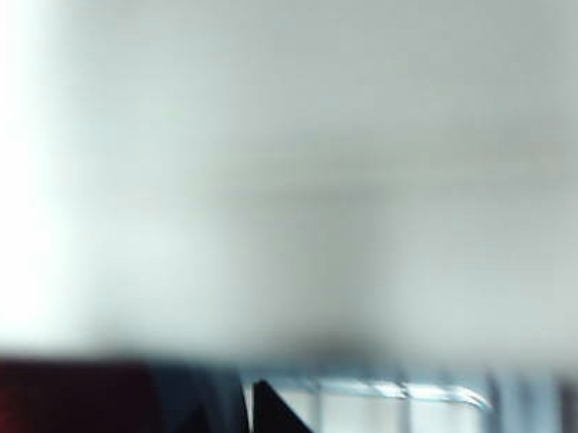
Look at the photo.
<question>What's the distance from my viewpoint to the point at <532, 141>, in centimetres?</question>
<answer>That's 19.6 centimetres.</answer>
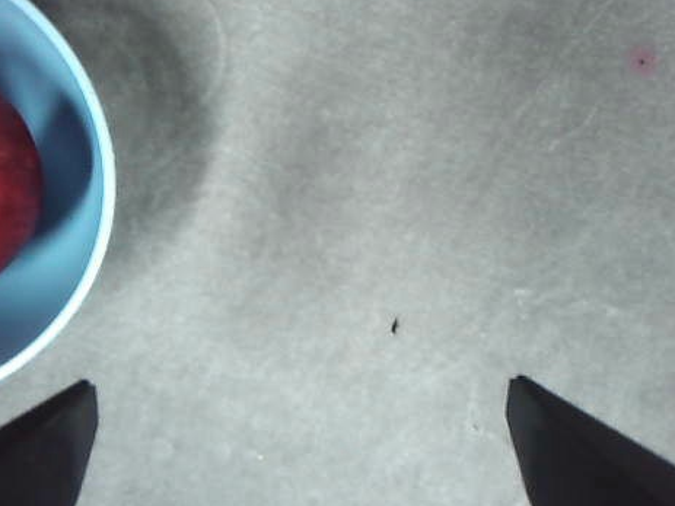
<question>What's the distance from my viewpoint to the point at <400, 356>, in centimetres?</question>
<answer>That's 24.4 centimetres.</answer>
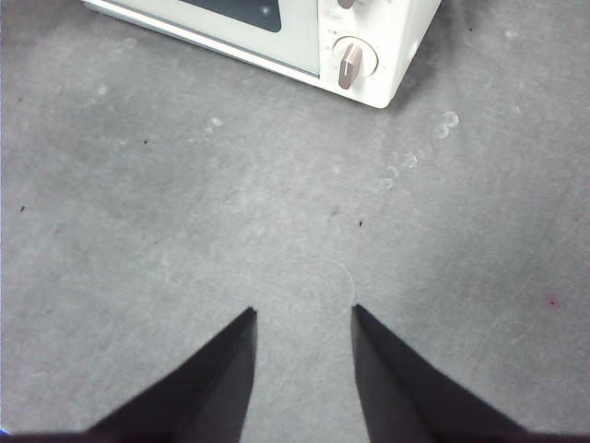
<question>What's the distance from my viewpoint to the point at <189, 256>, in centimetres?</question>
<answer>That's 35.0 centimetres.</answer>
